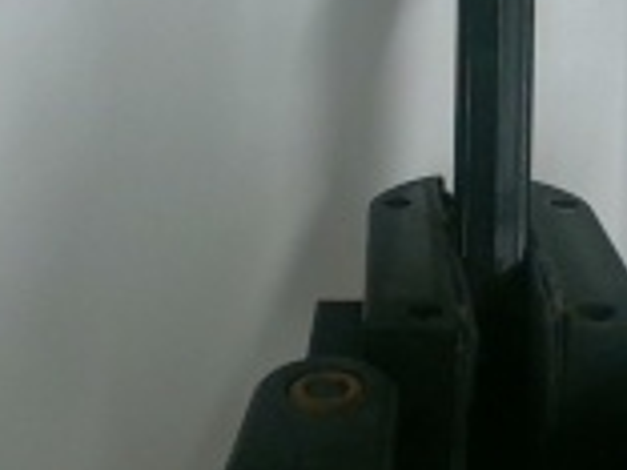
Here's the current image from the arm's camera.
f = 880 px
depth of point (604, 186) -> 13.9 centimetres
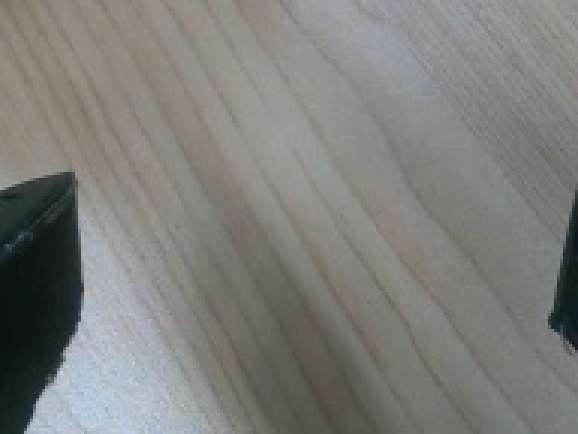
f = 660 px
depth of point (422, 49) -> 16.0 centimetres
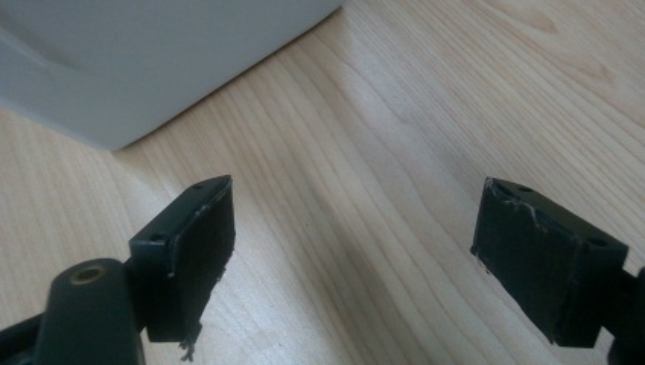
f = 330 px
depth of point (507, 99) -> 16.4 centimetres
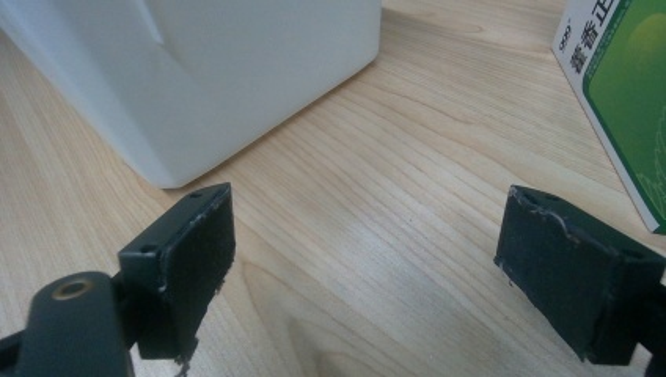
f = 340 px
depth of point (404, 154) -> 16.7 centimetres
